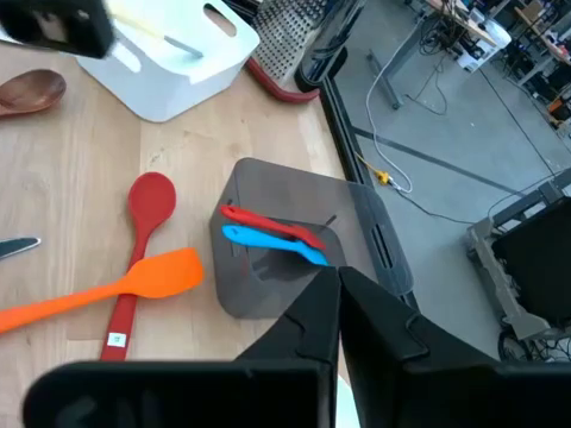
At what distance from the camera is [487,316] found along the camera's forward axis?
2116 mm

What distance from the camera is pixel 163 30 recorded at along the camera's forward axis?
48.5 centimetres

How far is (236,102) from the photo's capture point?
55.8cm

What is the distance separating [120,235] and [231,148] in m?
0.196

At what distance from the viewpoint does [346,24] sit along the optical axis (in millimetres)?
551

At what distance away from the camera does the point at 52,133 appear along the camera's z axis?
1.241 feet

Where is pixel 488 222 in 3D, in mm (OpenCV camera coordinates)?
(1283, 57, 2380)

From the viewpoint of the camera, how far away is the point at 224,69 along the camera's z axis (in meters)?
0.483

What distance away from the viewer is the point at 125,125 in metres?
0.430

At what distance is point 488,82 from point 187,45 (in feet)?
18.448

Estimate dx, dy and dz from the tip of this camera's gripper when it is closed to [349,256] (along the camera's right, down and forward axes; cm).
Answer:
(6.7, 3.5, 38.2)

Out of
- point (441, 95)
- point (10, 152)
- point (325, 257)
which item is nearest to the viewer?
point (10, 152)

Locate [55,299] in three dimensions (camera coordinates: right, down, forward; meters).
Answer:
(-0.169, 0.062, 0.286)

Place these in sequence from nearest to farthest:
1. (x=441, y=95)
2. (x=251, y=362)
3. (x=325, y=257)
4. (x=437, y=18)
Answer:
1. (x=251, y=362)
2. (x=325, y=257)
3. (x=437, y=18)
4. (x=441, y=95)

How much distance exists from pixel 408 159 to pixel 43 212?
2.633 m

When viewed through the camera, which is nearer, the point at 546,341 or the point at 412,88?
the point at 546,341

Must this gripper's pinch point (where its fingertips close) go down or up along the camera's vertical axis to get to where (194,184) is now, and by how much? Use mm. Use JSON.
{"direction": "up", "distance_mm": 52}

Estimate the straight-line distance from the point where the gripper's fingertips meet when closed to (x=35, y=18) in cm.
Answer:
20.4

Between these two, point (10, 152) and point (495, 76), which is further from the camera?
point (495, 76)

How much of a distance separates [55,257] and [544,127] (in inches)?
244.57

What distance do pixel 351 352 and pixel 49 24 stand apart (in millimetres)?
219

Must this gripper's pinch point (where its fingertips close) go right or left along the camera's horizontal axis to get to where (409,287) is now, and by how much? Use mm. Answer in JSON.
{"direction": "right", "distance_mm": 116}

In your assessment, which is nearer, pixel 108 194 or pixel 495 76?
pixel 108 194

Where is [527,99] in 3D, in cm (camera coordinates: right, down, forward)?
(358.3, -169.9, 553.9)

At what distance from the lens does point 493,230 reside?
235.2cm

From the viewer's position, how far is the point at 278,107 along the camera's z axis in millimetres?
610

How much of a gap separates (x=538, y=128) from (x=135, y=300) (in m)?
5.957
